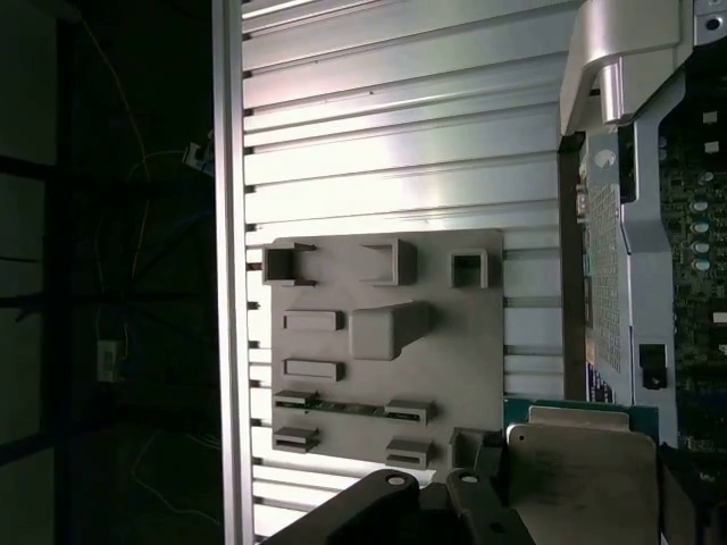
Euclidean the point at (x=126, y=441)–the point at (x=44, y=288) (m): 0.58
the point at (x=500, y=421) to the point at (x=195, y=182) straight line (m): 1.30
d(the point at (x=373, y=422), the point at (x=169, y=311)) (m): 1.26
